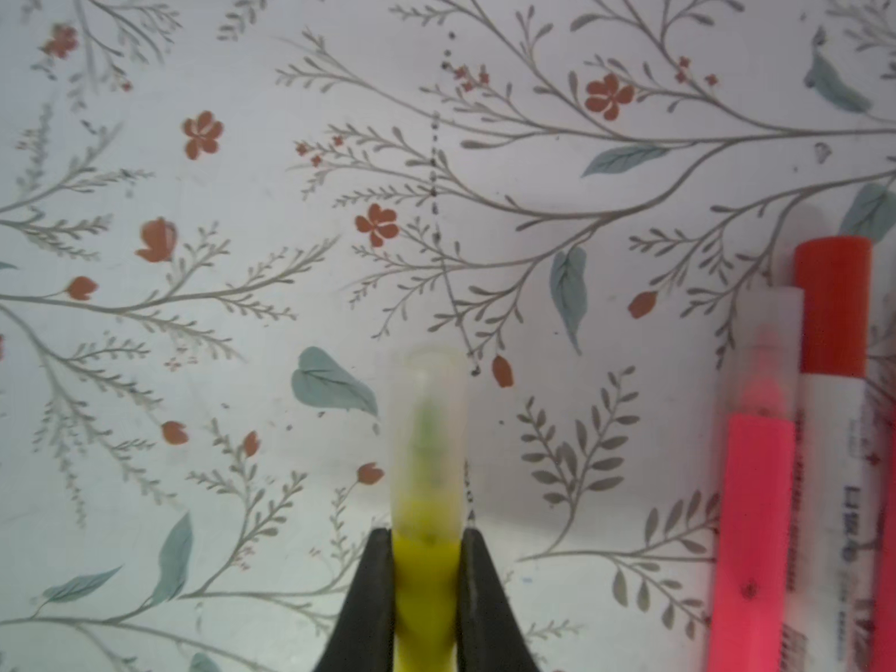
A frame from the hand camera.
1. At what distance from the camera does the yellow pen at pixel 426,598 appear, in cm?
7.5 centimetres
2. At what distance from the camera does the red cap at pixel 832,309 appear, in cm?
10.8 centimetres
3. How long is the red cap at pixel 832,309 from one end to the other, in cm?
3.8 centimetres
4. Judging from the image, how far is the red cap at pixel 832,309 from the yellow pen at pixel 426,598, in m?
0.132 metres
